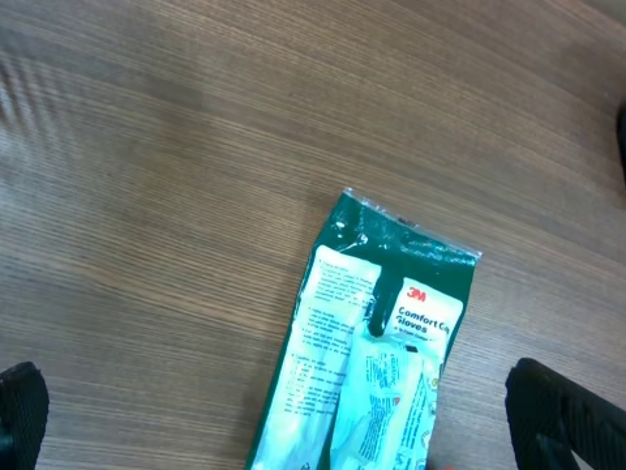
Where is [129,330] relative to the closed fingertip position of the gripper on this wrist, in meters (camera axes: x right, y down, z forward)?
(-0.112, 0.028, 0.173)

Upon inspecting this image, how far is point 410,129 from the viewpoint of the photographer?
347 mm

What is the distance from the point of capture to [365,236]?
1.045ft

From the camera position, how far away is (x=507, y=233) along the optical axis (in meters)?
0.373

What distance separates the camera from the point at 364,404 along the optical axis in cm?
28.2

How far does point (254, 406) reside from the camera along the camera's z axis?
292 mm

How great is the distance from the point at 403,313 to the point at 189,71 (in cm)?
23.3

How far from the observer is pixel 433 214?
0.349 metres

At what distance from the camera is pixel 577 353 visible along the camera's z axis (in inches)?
15.36

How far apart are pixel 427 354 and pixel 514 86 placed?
0.827ft

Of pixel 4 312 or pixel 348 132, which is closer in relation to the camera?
pixel 4 312

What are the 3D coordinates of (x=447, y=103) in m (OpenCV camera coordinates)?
(0.112, -0.110, 0.361)

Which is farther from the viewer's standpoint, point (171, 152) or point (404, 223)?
point (404, 223)

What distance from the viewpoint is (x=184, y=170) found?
286mm

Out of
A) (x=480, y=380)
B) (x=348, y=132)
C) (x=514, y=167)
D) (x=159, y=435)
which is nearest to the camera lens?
(x=159, y=435)

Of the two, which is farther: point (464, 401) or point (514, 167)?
point (514, 167)

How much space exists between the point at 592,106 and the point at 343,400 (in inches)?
14.23

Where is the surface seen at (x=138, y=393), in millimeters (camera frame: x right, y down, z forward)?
(-113, 103, 267)

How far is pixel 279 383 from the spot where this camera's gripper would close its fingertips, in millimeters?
198

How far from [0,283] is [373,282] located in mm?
244

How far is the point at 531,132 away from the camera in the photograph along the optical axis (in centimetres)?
38.8

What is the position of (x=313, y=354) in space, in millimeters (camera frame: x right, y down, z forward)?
(0, 82, 292)

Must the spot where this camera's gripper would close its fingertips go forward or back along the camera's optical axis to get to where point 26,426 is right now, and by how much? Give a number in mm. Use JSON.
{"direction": "back", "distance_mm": 18}

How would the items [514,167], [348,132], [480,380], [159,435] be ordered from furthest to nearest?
[514,167], [480,380], [348,132], [159,435]

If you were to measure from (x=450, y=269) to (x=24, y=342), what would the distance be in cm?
30.3

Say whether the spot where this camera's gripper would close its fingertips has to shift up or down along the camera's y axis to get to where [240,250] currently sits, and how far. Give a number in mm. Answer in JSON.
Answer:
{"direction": "up", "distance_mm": 24}

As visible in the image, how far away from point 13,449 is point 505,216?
0.374 m
